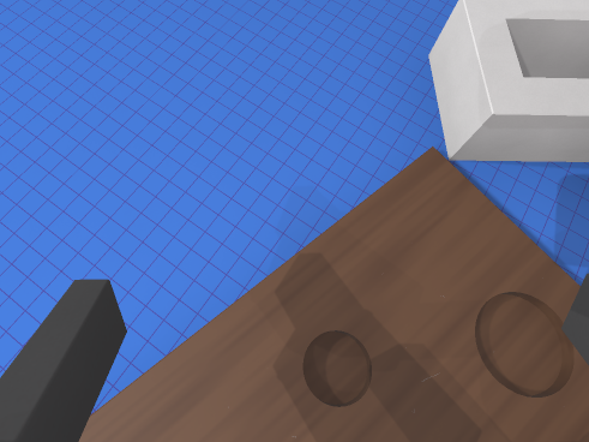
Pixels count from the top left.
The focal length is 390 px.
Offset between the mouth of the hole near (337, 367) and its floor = 0.008 m
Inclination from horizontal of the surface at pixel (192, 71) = 0 deg
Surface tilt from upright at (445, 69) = 0 deg
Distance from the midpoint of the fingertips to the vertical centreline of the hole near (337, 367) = 0.019 m
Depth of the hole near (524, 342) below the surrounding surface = 0.007 m
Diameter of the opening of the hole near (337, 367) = 0.027 m
